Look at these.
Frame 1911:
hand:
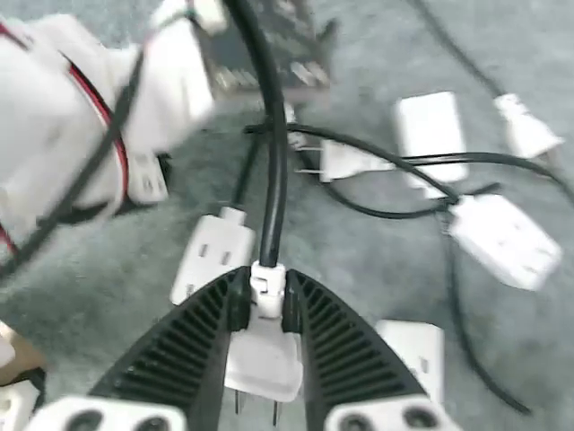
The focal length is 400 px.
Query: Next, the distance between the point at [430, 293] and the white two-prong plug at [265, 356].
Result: ~13.1 cm.
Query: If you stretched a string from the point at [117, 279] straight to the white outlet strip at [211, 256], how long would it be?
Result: ~6.0 cm.
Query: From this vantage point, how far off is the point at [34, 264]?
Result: ~22.8 cm.
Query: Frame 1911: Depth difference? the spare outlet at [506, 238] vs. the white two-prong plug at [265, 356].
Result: ~8.5 cm.
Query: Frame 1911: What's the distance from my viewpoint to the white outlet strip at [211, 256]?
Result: ~21.0 cm.
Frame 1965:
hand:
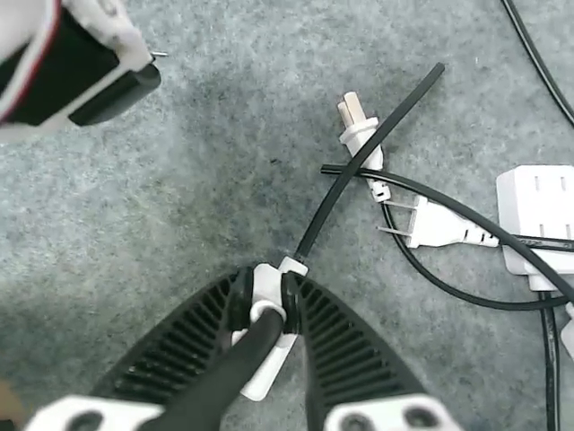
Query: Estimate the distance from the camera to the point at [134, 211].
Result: ~19.2 cm.
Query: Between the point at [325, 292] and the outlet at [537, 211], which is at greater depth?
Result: The outlet at [537, 211].
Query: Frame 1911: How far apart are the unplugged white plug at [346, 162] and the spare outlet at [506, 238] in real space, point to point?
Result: ~9.5 cm.
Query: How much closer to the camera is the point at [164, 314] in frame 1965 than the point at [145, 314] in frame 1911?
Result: 4.4 cm.
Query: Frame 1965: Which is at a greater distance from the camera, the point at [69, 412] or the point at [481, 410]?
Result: The point at [481, 410].
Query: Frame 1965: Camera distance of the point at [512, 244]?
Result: ~17.8 cm.
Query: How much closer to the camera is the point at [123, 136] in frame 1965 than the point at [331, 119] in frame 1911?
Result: 4.2 cm.
